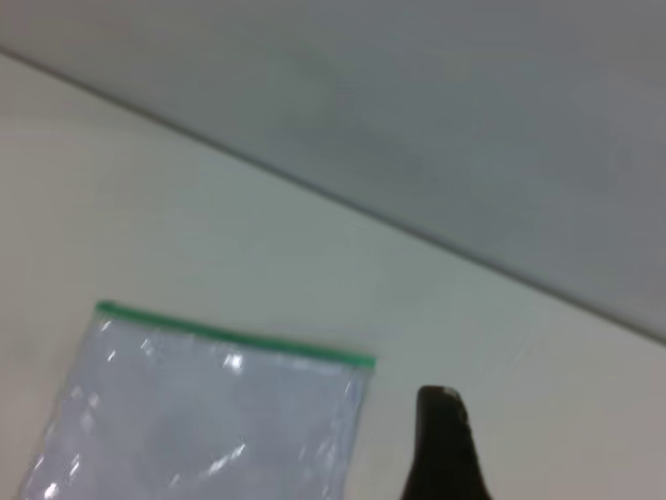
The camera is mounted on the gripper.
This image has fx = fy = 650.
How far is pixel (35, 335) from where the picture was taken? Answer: 71.8cm
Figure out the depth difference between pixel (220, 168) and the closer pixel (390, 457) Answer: 16.1cm
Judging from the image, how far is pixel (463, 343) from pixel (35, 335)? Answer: 47.0cm
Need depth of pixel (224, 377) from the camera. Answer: 69.6cm
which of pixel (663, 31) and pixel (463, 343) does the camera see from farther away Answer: pixel (463, 343)
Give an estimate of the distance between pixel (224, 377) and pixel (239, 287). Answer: 10.6cm
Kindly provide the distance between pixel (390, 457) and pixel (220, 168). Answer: 40.4cm
